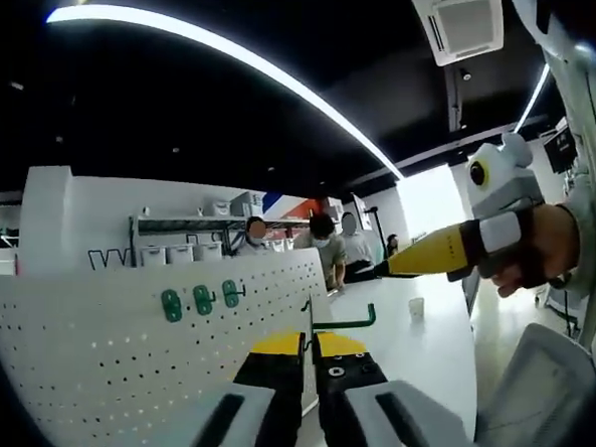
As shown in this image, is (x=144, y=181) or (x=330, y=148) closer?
(x=144, y=181)

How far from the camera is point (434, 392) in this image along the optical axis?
0.264 metres

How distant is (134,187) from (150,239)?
72.9 cm

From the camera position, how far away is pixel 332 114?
214.8 cm

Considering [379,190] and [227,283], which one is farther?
[379,190]

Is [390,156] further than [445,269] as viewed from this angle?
Yes

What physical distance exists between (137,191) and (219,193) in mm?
1363

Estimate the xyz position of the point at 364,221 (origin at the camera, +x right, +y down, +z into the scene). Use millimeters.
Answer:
(677, -19, 2106)

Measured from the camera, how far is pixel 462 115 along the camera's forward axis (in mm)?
2799

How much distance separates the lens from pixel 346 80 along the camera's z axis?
83.14 inches

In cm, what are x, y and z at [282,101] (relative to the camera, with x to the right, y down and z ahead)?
(-19.5, -149.5, 229.8)

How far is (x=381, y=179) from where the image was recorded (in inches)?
212.47

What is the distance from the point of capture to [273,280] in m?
0.392

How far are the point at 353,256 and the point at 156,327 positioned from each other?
2083 millimetres

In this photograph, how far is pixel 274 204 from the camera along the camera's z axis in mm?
4337

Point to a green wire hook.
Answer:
(346, 325)

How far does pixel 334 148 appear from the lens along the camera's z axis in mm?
3630

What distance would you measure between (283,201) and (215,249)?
8.171 feet
